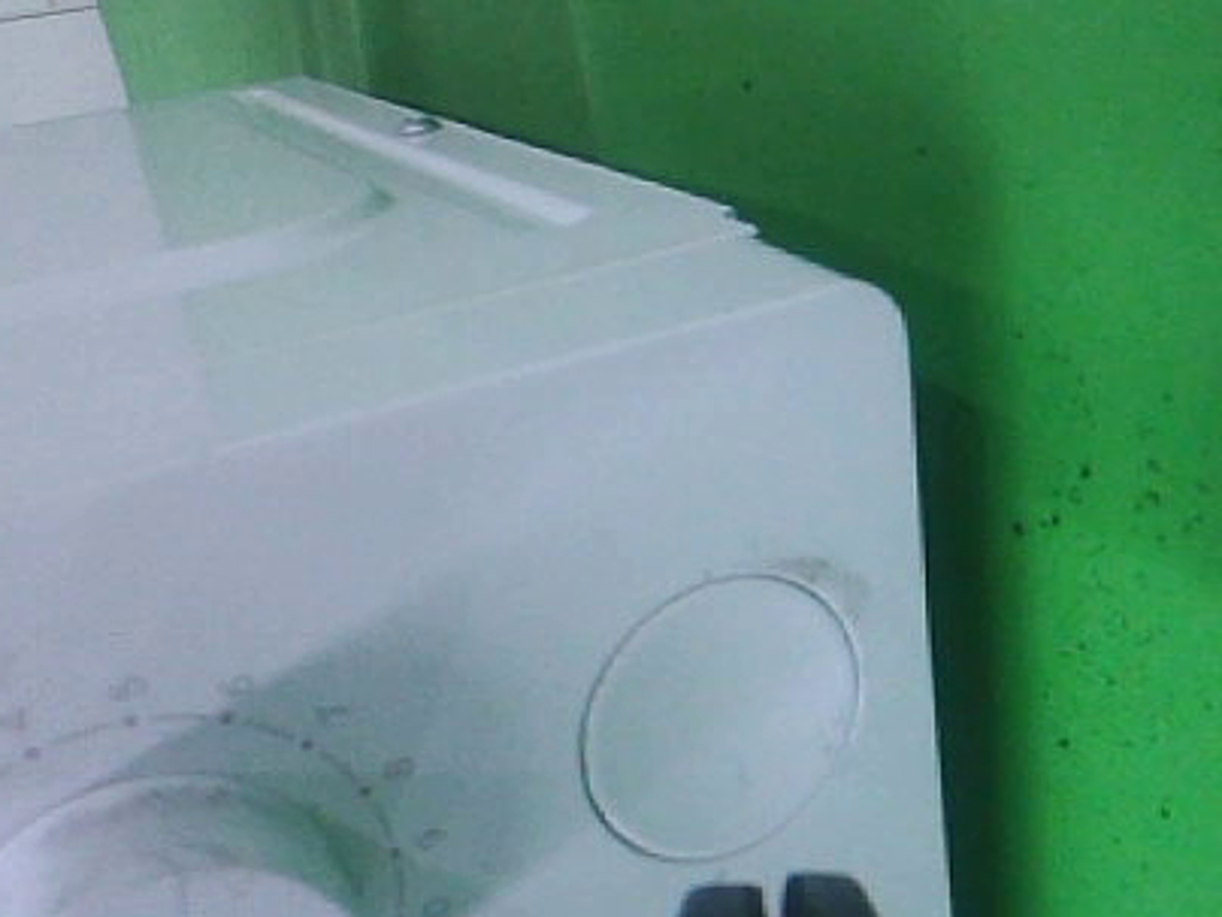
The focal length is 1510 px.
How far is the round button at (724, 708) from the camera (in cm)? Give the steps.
True span ≈ 3.5 cm
Endpoints: (641, 848), (801, 581)
Span in the image = √((801 − 641)² + (848 − 581)²) = 311 px
Distance = focal length × true span / span in the image = 1510 × 3.5 / 311 = 17.0 cm
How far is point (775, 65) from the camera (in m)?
0.20
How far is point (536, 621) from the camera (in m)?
0.15
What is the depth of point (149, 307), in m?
0.17
